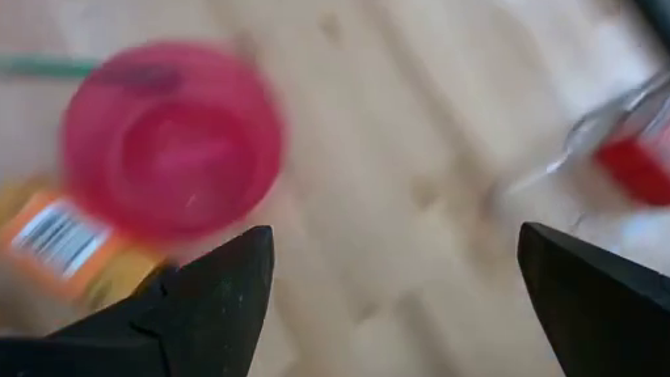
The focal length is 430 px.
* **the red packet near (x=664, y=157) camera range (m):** 0.283
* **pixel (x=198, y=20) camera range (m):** 0.309
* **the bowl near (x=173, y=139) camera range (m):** 0.287
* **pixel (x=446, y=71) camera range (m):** 0.331
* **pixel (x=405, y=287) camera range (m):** 0.289
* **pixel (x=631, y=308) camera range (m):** 0.066
